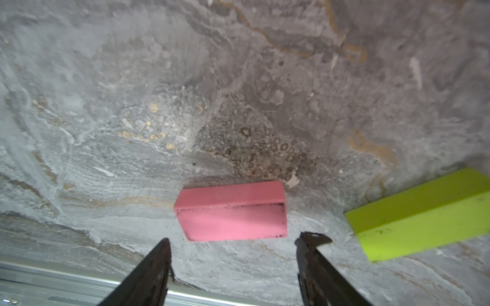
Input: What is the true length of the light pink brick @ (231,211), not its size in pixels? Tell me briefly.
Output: Probably 5.7 centimetres.
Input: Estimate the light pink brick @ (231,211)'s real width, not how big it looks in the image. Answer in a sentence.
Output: It's about 3.0 centimetres across.
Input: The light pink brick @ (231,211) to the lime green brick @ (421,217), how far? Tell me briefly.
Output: Straight line: 9.1 centimetres.
